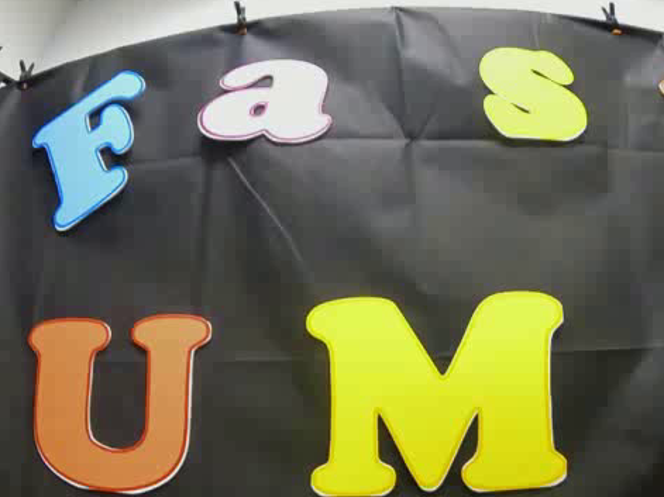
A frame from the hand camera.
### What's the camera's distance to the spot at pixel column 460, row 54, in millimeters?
683

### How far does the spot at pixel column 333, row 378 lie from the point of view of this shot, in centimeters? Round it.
50

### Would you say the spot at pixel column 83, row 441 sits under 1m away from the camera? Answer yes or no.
Yes

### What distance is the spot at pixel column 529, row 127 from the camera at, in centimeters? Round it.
63

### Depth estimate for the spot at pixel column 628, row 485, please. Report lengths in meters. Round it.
0.41

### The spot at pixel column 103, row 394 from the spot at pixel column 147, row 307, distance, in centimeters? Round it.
14

